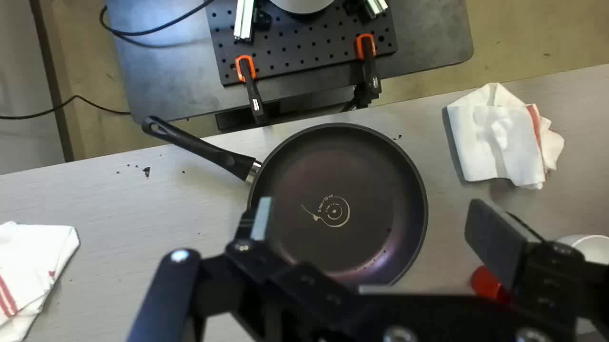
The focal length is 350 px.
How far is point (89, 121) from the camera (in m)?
1.491
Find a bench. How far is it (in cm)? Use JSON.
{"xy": [142, 208], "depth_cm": 64.9}
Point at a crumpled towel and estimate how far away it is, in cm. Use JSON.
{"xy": [495, 137], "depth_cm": 66.5}
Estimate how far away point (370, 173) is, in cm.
65.6
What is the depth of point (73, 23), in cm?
147.7
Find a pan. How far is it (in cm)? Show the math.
Pixel: (339, 190)
Opposite edges: (146, 118), (424, 235)
Size in pixels = √((424 − 146)² + (235 − 118)²) = 302 px
Physical size ≈ 51.6 cm
Depth = focal length × physical size ÷ size in pixels = 350 × 51.6 ÷ 302 = 59.8 cm
